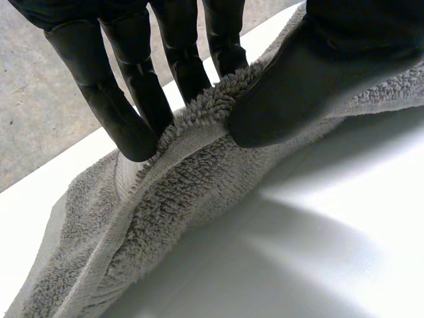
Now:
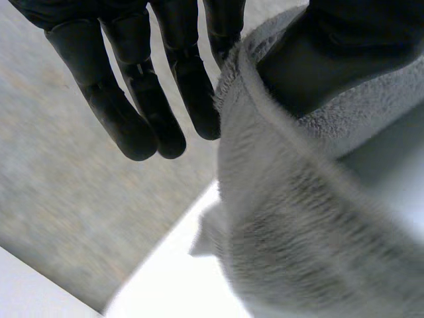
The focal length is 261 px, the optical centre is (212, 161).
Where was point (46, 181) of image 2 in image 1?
out of view
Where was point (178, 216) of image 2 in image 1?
[3, 186]
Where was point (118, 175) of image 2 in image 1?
out of view
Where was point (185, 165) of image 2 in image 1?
[25, 129]
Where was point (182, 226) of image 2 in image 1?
[1, 198]
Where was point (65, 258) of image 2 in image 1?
out of view
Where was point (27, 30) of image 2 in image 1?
out of view
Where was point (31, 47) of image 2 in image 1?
out of view
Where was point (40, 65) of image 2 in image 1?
out of view
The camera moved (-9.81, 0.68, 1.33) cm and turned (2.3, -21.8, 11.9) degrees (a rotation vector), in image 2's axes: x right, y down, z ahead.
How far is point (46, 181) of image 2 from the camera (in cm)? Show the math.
Match in image 1: out of view, so can't triangulate
Depth ≈ 53.7 cm
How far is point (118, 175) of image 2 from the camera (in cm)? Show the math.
Match in image 1: out of view, so can't triangulate
Depth ≈ 57.4 cm
